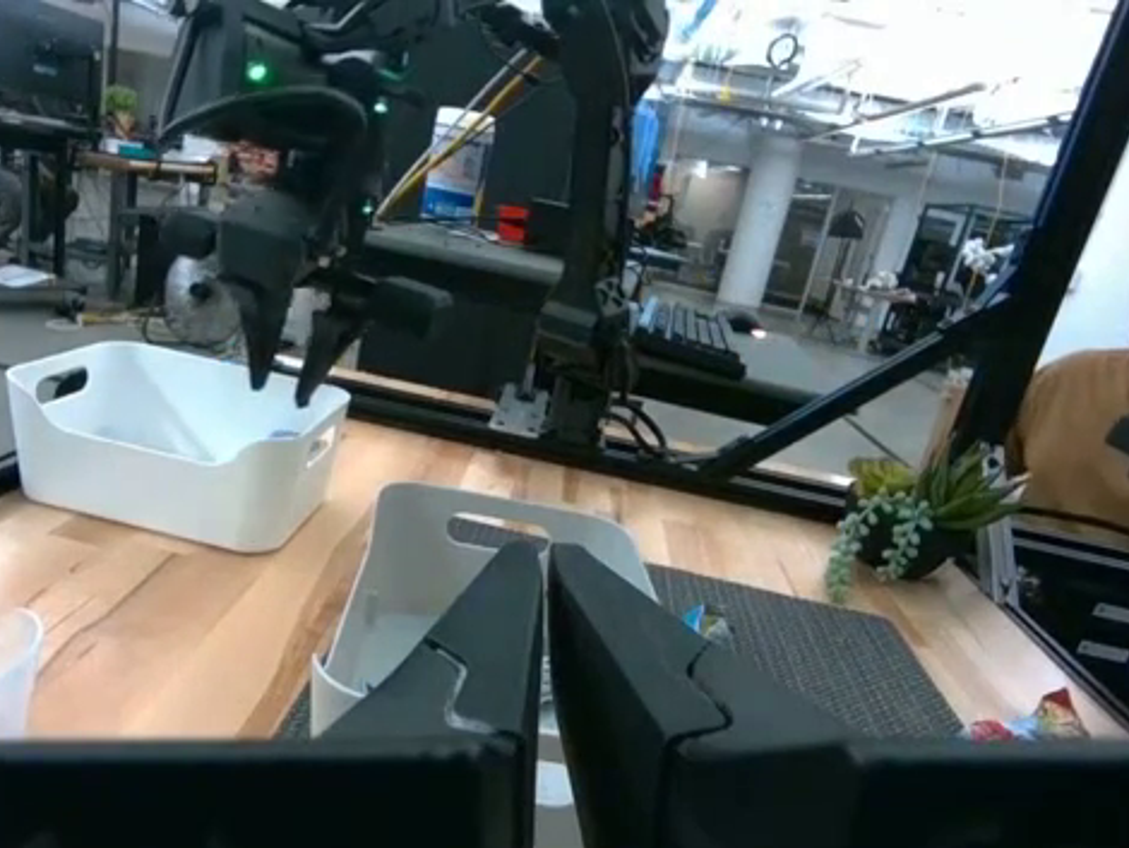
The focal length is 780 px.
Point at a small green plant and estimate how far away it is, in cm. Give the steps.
Location: (954, 496)
Edges: (834, 541), (990, 455)
Apparent size = sqrt((990 - 834)^2 + (541 - 455)^2) = 178 px
Physical size: about 18.1 cm
Distance from the camera = focal length * physical size / apparent size = 780 * 18.1 / 178 = 79.3 cm
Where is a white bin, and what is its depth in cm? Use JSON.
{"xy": [190, 479], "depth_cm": 58.5}
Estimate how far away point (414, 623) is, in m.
0.557
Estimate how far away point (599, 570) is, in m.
0.094
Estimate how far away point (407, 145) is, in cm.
187.9
